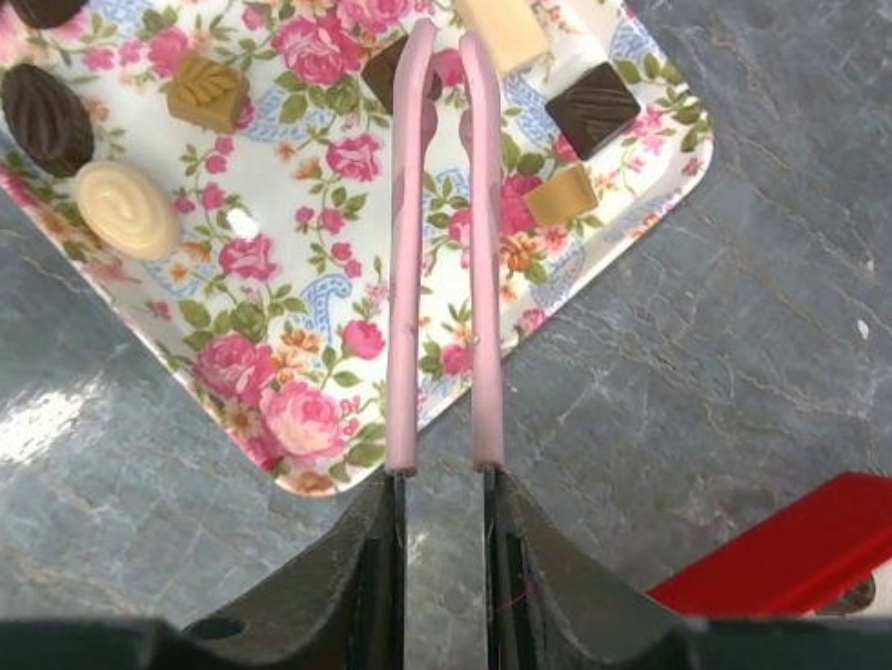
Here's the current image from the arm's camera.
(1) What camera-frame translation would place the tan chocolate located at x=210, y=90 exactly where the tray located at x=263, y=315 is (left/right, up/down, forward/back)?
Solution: 1.3 centimetres to the right, 7.4 centimetres down, 1.9 centimetres forward
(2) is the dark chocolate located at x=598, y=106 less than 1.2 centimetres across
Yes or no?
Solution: no
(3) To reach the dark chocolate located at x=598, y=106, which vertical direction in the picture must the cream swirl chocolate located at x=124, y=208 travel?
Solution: up
